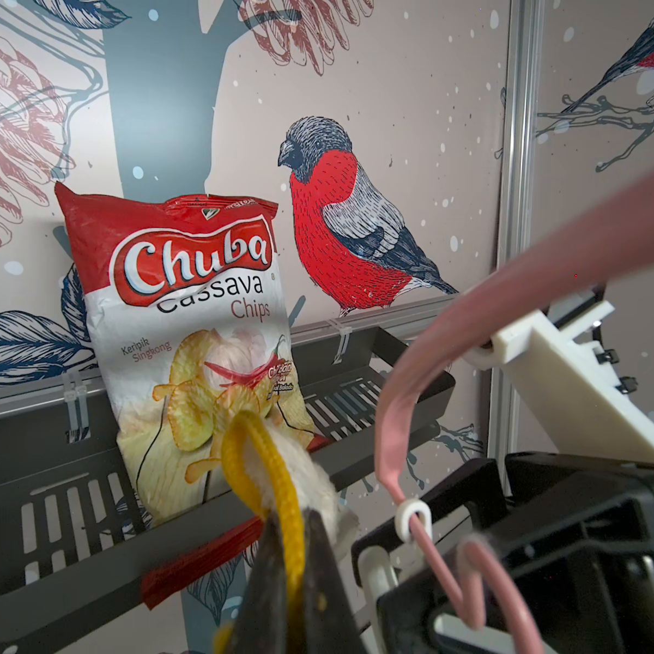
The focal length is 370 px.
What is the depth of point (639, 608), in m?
0.09
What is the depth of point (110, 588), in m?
0.20
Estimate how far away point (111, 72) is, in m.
0.32
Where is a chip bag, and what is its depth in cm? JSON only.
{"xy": [178, 262], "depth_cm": 27.9}
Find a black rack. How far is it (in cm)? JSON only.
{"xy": [58, 543], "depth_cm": 24.1}
